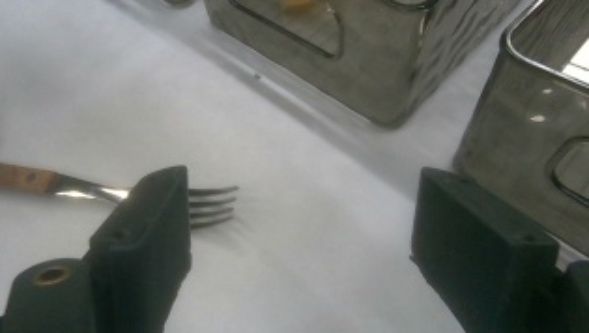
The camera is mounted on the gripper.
**Question:** Camera-to-surface at (275, 304) range? Report lengths in inches. Use a full sentence.
**Answer:** Seen from the camera, the surface at (275, 304) lies at a depth of 6.9 in.

**Question:** how far apart the surface at (320, 36) and the surface at (146, 38)
Report lengths in inches. Use a full sentence.
**Answer:** The actual distance between the surface at (320, 36) and the surface at (146, 38) is close to 4.7 in.

**Question:** Does the camera see the surface at (537, 36) at a greater distance than the surface at (146, 38)? Write 1 for yes and 0 for no.
**Answer:** 0

**Question:** Need the farther of the surface at (320, 36) and the surface at (528, 12) from the camera. Use a full sentence.
**Answer:** Between the surface at (528, 12) and the surface at (320, 36), the one that lies farther from the camera is the surface at (320, 36).

**Question:** How far is the surface at (100, 221) from where the picture was taken? Report lengths in inches. Use a full sentence.
**Answer:** The distance from the camera to the surface at (100, 221) is 7.9 in.

**Question:** Range to the surface at (150, 49)? Report lengths in inches. Use a full sentence.
**Answer:** The distance between the lens and the surface at (150, 49) is 10.4 in.

**Question:** If I drew a straight line from the surface at (100, 221) to the surface at (528, 12), how long would it be? Report lengths in inches. Use a full sentence.
**Answer:** The segment joining the surface at (100, 221) and the surface at (528, 12) has a length of 8.0 in.

